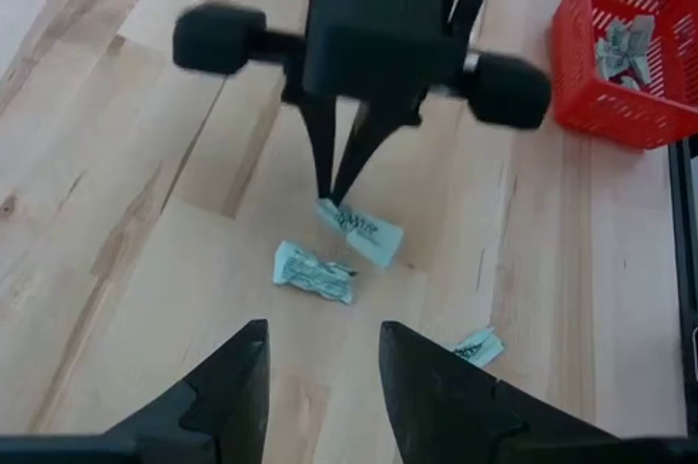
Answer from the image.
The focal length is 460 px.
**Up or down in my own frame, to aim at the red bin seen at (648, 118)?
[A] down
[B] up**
B

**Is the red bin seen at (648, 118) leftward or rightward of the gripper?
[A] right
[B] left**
A

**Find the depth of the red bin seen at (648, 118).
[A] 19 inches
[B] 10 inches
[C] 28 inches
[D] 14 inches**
D

